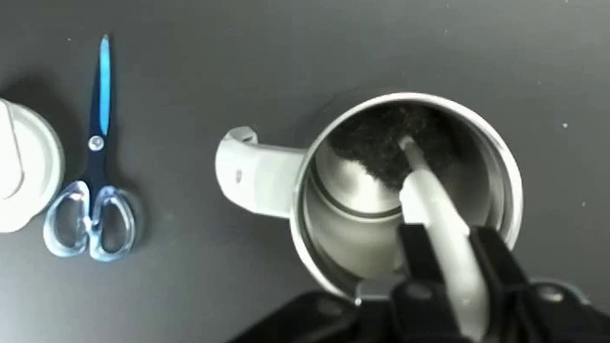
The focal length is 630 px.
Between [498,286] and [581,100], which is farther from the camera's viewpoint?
[581,100]

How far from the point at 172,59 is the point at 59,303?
203mm

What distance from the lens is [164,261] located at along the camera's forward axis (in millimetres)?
476

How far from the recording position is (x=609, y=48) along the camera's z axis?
17.42 inches

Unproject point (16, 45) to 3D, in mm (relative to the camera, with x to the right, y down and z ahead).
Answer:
(-204, -90, 466)

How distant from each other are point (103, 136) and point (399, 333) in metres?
0.40

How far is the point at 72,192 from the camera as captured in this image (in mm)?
469

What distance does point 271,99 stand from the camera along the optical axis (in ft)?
1.51

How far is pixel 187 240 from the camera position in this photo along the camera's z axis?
1.554 feet

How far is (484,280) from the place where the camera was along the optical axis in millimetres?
146

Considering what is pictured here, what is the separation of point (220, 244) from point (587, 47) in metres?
0.30

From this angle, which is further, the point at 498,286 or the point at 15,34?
the point at 15,34

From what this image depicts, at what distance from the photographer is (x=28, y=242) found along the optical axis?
0.48 metres

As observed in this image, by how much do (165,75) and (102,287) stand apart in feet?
0.54

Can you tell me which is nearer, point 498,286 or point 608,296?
point 498,286

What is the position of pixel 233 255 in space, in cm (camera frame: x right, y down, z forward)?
(-5.3, 6.3, 47.3)

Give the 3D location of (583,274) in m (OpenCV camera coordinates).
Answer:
(0.208, 0.077, 0.460)

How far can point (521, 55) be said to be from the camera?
0.45 metres

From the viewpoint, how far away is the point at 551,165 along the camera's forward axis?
0.45 metres

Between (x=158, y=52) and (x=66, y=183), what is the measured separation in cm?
11.8

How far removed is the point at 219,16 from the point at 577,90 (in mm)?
260
